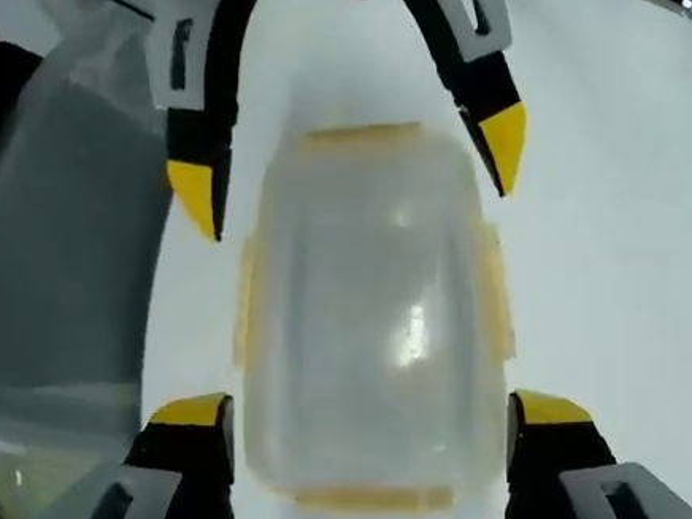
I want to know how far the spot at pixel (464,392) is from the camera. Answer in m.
It's about 0.182m away.

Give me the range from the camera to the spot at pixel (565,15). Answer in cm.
30.1cm or so.

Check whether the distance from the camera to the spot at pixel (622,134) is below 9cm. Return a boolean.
false

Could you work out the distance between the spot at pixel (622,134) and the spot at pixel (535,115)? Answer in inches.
Just about 3.9in.

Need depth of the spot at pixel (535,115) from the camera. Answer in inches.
9.6in or so.

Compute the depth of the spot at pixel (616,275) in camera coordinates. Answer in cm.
About 18.6cm.

